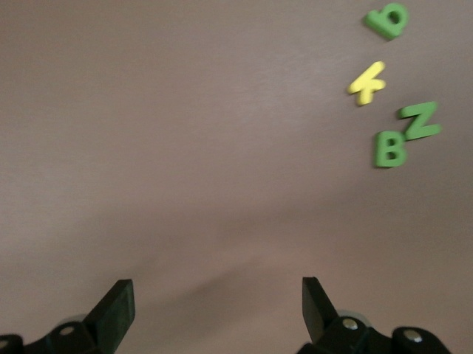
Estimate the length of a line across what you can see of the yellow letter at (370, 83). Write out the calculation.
Physical size: about 2.0 cm
Endpoints: (362, 74), (377, 91)
Apparent size = sqrt((377 - 362)^2 + (91 - 74)^2) = 23 px
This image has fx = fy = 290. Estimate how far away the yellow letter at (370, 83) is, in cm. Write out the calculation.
Distance from the camera = focal length * physical size / apparent size = 290 * 2.0 / 23 = 25.2 cm
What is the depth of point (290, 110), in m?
0.25
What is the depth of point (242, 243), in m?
0.25
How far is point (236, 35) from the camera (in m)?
0.24
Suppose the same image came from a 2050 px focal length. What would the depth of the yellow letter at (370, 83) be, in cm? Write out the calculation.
Distance from the camera = focal length * physical size / apparent size = 2050 * 2.0 / 23 = 178.3 cm
